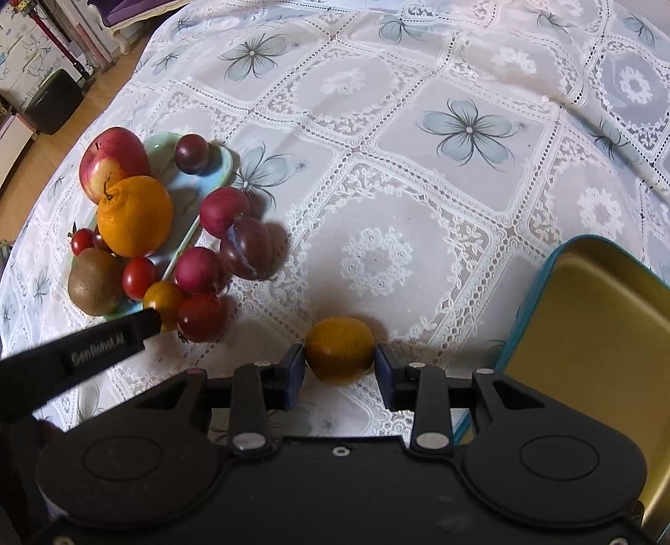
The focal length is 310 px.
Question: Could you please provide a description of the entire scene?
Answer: A black gripper extends from the bottom of the view over a table covered with a floral, lace-patterned cloth, with a round orange fruit between its jaws. A group of assorted fruit lies on and around a pale green plate at the left, and a gold-coloured tray with a blue rim stands at the right. A wooden floor and part of a purple-upholstered piece of furniture are visible in the upper left.

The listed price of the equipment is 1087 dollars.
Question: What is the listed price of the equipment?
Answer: 1087 dollars

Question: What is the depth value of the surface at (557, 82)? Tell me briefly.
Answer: Depth: 0.19 m.

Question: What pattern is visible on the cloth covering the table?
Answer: The cloth bears a pattern of flowers and lace-like bands.

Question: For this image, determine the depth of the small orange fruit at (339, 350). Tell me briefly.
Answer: Roughly 0.12 m from the viewpoint.

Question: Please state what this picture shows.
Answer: The picture shows a black gripper positioned around a round orange fruit on a patterned tablecloth, with other fruit and a tray nearby.

